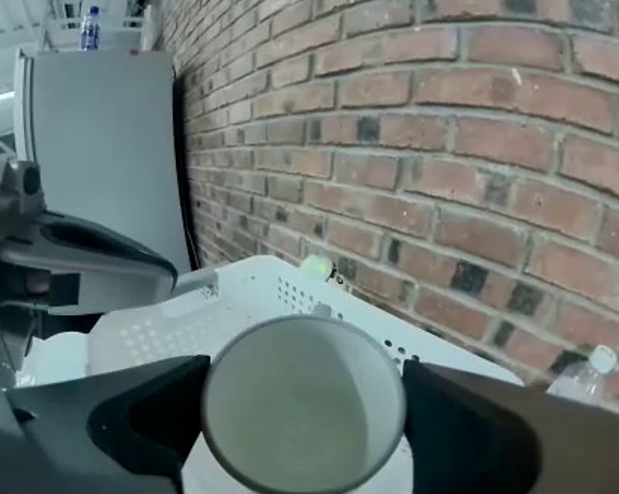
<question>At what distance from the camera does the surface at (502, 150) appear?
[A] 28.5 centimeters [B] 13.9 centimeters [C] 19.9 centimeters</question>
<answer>[C] 19.9 centimeters</answer>
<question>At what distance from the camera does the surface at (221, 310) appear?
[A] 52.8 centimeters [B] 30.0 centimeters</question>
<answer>[B] 30.0 centimeters</answer>
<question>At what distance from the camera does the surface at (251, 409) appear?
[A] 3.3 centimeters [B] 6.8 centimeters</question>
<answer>[B] 6.8 centimeters</answer>
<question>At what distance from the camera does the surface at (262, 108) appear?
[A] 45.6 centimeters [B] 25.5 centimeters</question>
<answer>[A] 45.6 centimeters</answer>
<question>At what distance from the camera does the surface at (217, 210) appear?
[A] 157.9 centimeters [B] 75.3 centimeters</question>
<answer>[B] 75.3 centimeters</answer>
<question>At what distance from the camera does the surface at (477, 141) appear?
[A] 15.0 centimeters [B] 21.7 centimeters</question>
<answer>[B] 21.7 centimeters</answer>
